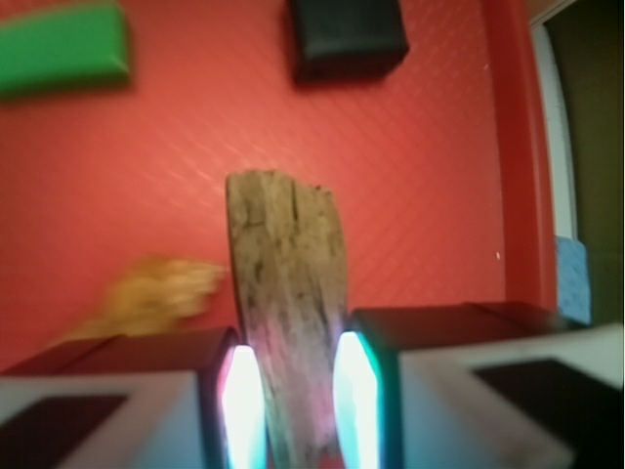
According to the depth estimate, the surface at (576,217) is 6.7 inches from the camera.
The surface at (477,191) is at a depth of 6.1 inches.
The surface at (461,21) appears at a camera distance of 6.1 inches.
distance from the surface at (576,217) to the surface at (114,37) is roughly 9.6 inches
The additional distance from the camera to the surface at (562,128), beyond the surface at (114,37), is 2.3 inches.
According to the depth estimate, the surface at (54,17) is 4.2 inches from the camera.
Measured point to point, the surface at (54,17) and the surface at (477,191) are 7.7 inches apart.
